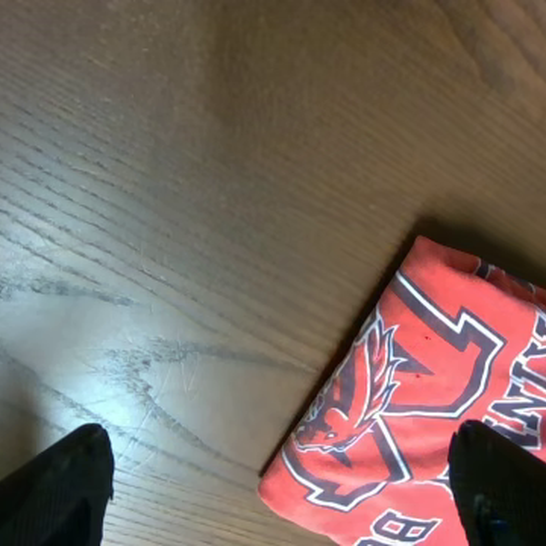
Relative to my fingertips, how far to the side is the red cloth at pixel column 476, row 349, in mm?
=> 103 mm to the right to line up with the red cloth at pixel column 476, row 349.
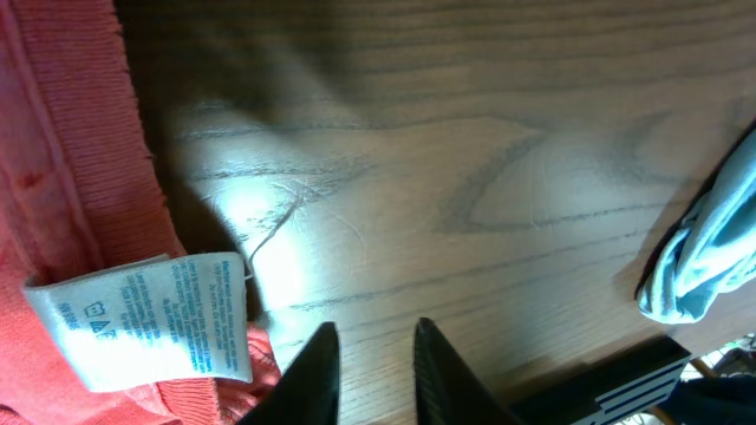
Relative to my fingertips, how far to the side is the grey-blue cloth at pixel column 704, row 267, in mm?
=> 210 mm to the right to line up with the grey-blue cloth at pixel column 704, row 267.
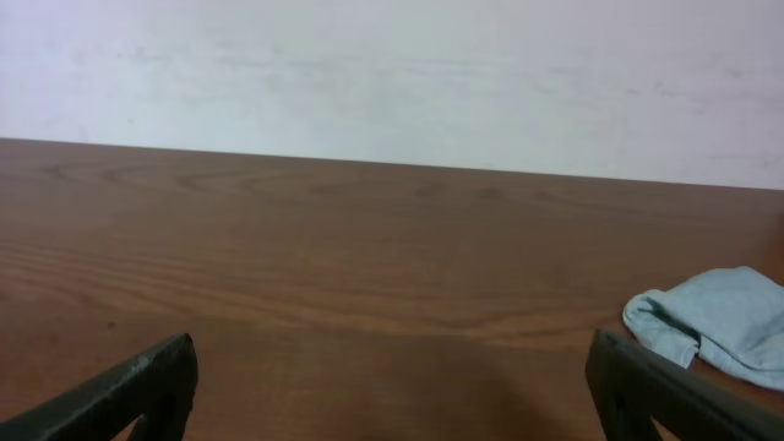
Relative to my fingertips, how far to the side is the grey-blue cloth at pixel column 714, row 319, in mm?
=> 267 mm to the right to line up with the grey-blue cloth at pixel column 714, row 319.
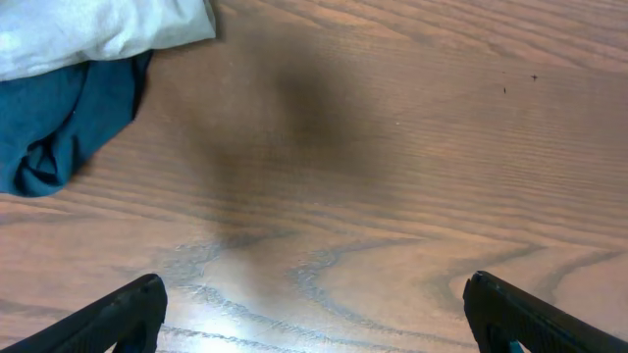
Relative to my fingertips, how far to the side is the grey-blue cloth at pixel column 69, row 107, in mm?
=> 159 mm to the left to line up with the grey-blue cloth at pixel column 69, row 107.
